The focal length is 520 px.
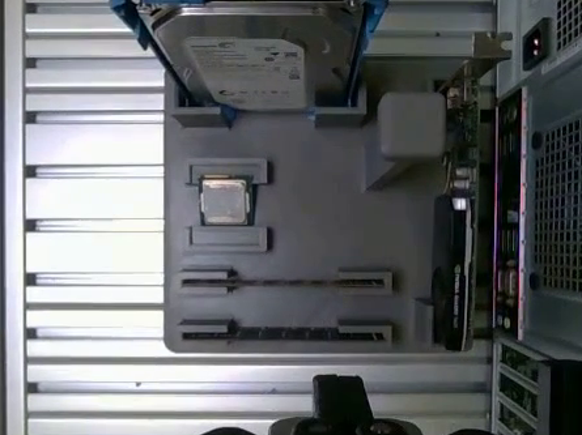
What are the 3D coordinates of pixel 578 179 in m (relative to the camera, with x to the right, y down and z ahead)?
(0.142, -0.019, 0.253)

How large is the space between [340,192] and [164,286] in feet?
0.47

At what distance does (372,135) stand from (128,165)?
17.6cm

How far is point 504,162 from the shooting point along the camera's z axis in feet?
1.13

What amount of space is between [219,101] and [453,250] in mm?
177

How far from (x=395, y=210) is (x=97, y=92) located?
232mm

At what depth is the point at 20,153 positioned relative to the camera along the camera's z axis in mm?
380

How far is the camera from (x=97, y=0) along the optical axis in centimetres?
38.7

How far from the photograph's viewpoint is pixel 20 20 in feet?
1.27

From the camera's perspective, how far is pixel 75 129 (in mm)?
381

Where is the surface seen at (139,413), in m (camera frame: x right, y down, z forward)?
(-0.111, 0.143, 0.369)

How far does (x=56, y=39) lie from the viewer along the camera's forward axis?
385mm

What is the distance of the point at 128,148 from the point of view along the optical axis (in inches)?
14.94

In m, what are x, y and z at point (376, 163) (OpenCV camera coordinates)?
(0.052, -0.033, 0.320)

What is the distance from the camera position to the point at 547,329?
277 millimetres

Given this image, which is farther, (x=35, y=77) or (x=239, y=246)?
(x=35, y=77)

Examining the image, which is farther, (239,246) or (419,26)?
(419,26)

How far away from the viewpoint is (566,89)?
270 mm

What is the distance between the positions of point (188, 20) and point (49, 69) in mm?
201

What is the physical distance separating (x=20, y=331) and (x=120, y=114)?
0.570 feet
